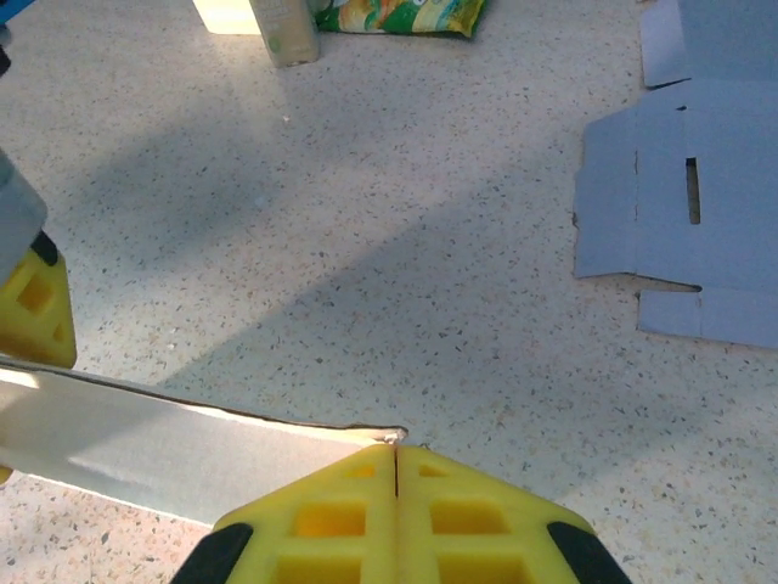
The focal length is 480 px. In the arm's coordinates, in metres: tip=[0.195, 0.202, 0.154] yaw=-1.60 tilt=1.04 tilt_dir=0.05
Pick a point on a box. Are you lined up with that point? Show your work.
Box: pixel (158, 449)
Going straight down, the gripper lands at: (440, 546)
Offset right in the picture ~ -0.061 m
Offset up in the picture ~ 0.010 m
Picture right, in the arm's axes = (cos(yaw), sin(yaw)) = (cos(-1.60), sin(-1.60)) = (-0.029, -1.000)
Picture up, in the arm's axes = (-sin(yaw), cos(yaw)) = (1.000, -0.029)
Move = offset right * picture right + offset up * picture up = -0.061 * (-0.029, -1.000) + 0.010 * (1.000, -0.029) = (0.012, 0.061) m
Target = tip + move = (0.195, 0.202) + (0.012, 0.061) = (0.207, 0.263) m
Length of the move = sqrt(0.012**2 + 0.061**2) = 0.062 m
Lined up (within 0.02 m)? 0.062 >= 0.02, so no
